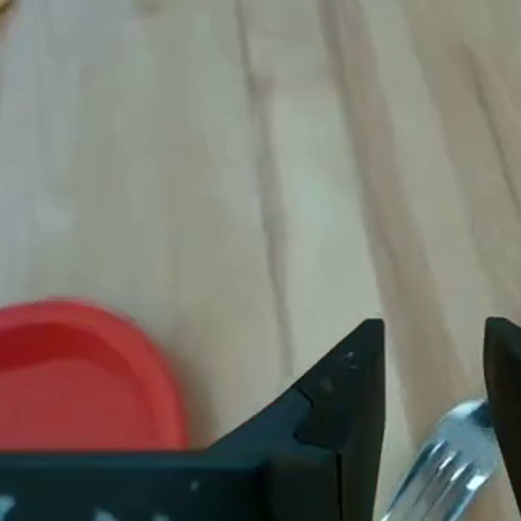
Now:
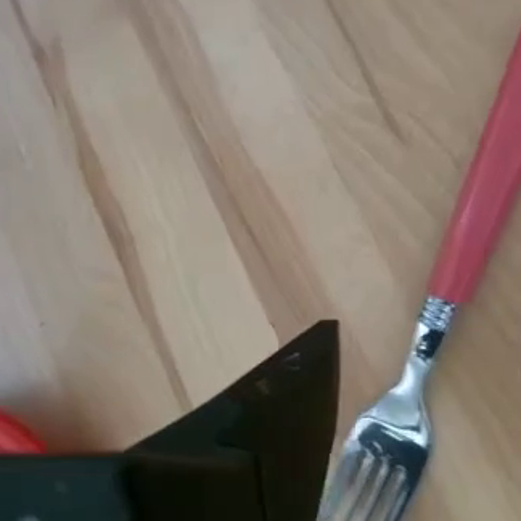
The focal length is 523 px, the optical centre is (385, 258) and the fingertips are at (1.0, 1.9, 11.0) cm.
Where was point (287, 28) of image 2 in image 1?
[454, 124]
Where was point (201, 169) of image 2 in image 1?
[361, 199]
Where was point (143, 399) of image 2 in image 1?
[247, 356]
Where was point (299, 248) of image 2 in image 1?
[429, 277]
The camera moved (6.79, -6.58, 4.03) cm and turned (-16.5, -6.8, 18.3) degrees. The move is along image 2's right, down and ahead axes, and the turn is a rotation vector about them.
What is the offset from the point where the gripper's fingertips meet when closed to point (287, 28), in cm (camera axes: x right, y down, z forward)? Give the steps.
Same point in image 1: (454, 124)
Lens distortion: small
Without the rotation = (454, 124) rotated by (16.5, 6.8, -18.3) degrees = (452, -86)
Disparity in x = 452 − 287 = 165 px
Pixels from centre = 452 − 385 = 67 px
Depth = (focal length × move right − pixels from centre × move ahead) / disparity = (523 × 6.79 − 67 × 4.03) / 165 = (3551.17 − 270.01) / 165 = 3281.16 / 165 = 19.9 cm
Right of the camera ≈ -3.8 cm
Down from the camera ≈ -8.9 cm
From the fingertips = (right, down, depth) − fingertips = (-3.8, -8.9, 19.9) − (1.0, 1.9, 11.0) = (-4.8, -10.8, 8.9) cm
If I closed now, would that point be between the fingertips? no
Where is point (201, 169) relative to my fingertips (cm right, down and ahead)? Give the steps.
Same point in image 1: (361, 199)
Lens distortion: small
Without the rotation = (361, 199) rotated by (16.5, 6.8, -18.3) degrees = (379, 41)
Disparity in x = 379 − 201 = 178 px
Pixels from centre = 379 − 385 = -6 px
Depth = (focal length × move right − pixels from centre × move ahead) / disparity = (523 × 6.79 − (-6) × 4.03) / 178 = (3551.17 − (-24.18)) / 178 = 3575.35 / 178 = 20.1 cm
Right of the camera = (x − centre x) × depth / focal length = (201 − 385) × 20.1 / 523 = -7.1 cm
Down from the camera = (y − centre y) × depth / focal length = (169 − 258) × 20.1 / 523 = -3.4 cm
From the fingertips = (right, down, depth) − fingertips = (-7.1, -3.4, 20.1) − (1.0, 1.9, 11.0) = (-8.1, -5.3, 9.1) cm
If I closed now, would that point be between the fingertips? no
